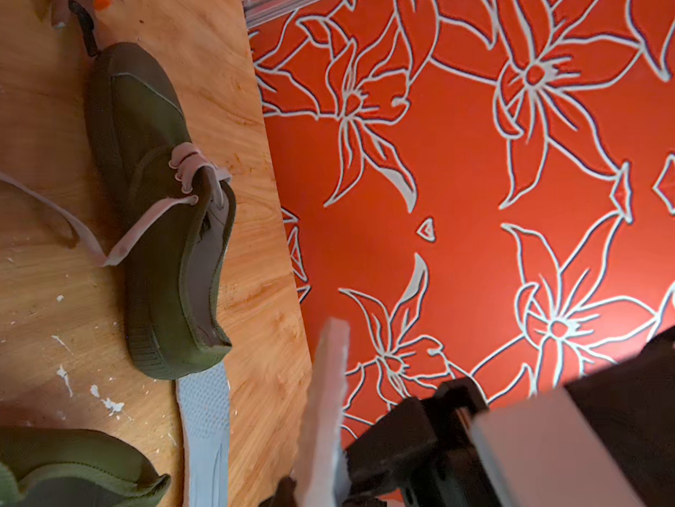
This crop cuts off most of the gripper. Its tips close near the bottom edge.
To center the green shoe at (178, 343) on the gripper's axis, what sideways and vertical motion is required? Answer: left 9.5 cm, down 6.9 cm
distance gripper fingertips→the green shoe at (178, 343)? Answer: 20.2 cm
